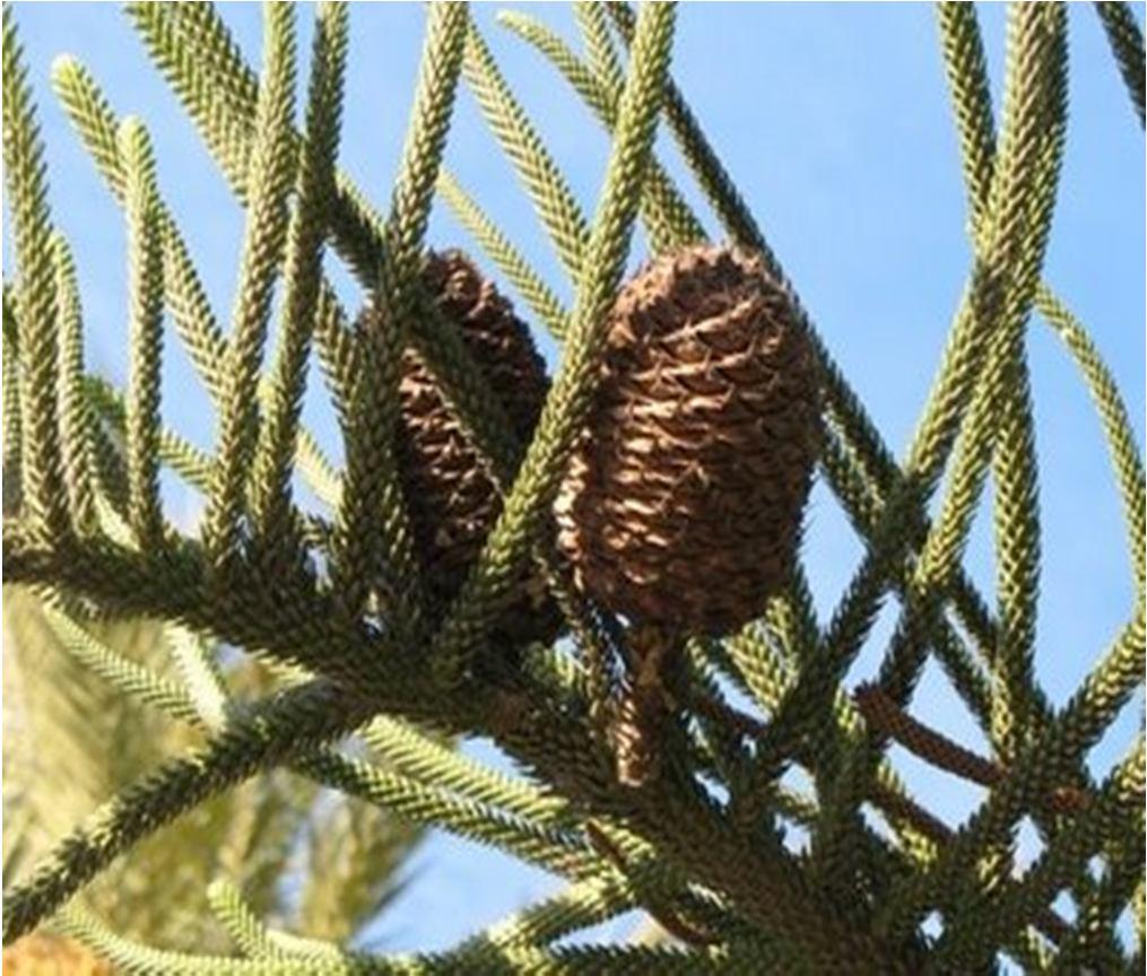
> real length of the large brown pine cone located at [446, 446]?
10.6 centimeters.
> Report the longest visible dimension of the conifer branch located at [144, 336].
11.7 centimeters or so.
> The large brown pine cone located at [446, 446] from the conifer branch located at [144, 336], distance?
They're about 9.0 centimeters apart.
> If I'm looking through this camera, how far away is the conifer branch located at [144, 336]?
117.4 centimeters or so.
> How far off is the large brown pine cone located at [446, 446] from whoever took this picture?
About 119.7 centimeters from the camera.
